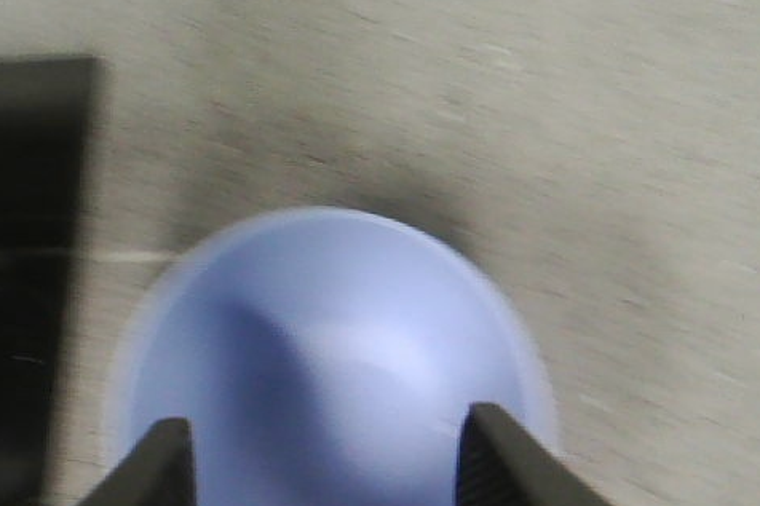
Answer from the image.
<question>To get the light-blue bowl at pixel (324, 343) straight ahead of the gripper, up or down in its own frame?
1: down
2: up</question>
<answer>1: down</answer>
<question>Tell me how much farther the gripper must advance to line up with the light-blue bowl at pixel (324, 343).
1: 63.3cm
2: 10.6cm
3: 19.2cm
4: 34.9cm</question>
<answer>3: 19.2cm</answer>
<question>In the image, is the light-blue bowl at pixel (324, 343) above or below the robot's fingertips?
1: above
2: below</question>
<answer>1: above</answer>
